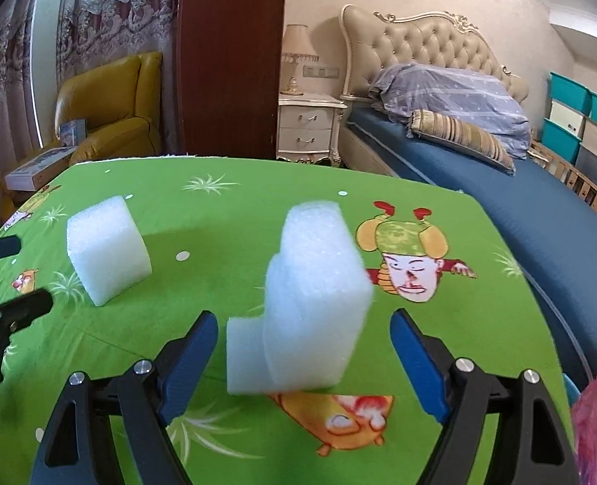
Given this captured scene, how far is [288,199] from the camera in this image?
285mm

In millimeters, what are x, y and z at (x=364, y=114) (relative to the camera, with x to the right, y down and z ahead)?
(409, -807, 1452)

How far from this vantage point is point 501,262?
0.22 m

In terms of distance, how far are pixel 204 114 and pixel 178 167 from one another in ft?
1.14

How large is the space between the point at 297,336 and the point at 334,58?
1923 millimetres

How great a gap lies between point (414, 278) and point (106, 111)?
1684 mm

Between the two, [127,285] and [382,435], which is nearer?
[382,435]

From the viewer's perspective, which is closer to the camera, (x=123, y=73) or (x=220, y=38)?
(x=220, y=38)

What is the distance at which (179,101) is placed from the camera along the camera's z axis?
0.57 meters

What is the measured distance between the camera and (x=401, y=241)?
23.8 centimetres

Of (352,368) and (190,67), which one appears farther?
(190,67)

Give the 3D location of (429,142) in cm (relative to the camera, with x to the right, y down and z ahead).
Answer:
(59.5, -45.9, 101.0)

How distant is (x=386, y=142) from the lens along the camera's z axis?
1.20 meters

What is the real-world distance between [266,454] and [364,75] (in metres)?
1.92

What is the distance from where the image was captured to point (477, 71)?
1424 mm

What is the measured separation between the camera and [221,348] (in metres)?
0.15

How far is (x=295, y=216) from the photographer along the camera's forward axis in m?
0.11

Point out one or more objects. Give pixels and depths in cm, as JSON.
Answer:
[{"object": "L-shaped foam", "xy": [306, 306], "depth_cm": 8.8}]
